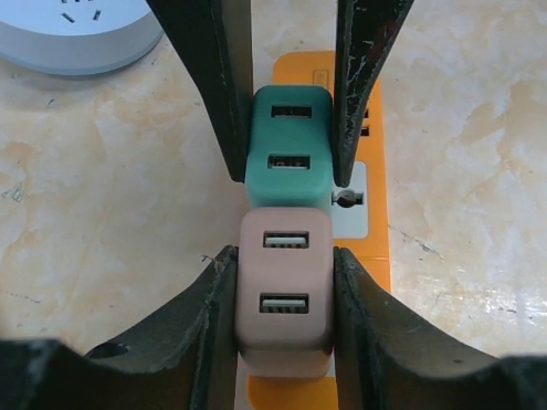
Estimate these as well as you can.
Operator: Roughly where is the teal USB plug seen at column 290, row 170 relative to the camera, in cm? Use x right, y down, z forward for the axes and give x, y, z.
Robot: (0.1, -0.8, 13.9)
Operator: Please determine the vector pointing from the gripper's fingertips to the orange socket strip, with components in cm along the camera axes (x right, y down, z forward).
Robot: (0.1, 4.5, 0.1)
